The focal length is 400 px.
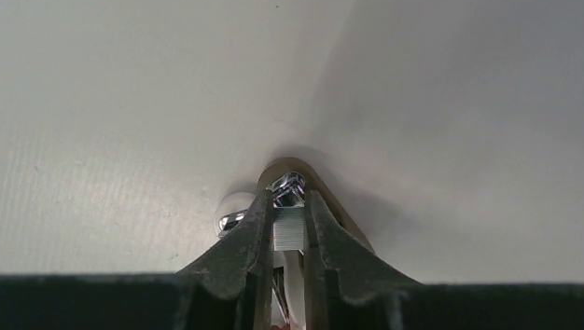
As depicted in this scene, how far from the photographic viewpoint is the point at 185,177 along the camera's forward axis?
0.189 meters

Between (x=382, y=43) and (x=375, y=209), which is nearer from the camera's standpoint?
(x=382, y=43)

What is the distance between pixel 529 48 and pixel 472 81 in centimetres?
2.5

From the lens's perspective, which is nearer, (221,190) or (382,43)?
(382,43)

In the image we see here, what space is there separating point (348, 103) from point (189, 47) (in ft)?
0.236

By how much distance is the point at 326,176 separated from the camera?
182 millimetres

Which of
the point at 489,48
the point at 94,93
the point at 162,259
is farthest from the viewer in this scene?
the point at 162,259

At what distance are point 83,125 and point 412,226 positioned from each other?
0.160 metres

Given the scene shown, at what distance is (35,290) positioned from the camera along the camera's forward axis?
0.034 m

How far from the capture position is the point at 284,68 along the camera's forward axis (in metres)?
0.169

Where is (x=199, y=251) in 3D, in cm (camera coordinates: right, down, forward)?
(-4.6, 4.3, 20.0)

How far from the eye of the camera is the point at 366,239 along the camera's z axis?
0.189 meters

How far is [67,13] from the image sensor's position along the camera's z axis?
17.0 centimetres

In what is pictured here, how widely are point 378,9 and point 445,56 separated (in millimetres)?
34

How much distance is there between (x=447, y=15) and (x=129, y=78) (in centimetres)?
13.7

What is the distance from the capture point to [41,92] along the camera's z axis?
182 millimetres

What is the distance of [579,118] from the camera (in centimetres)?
16.5

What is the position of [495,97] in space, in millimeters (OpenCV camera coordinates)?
(85, -28, 165)

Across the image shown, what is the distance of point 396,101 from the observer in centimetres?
16.9

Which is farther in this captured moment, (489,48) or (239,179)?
(239,179)

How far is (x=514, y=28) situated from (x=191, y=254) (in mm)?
177

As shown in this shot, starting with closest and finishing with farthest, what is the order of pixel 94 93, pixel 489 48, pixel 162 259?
pixel 489 48 → pixel 94 93 → pixel 162 259

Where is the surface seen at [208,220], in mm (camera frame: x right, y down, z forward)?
(-40, 27, 195)
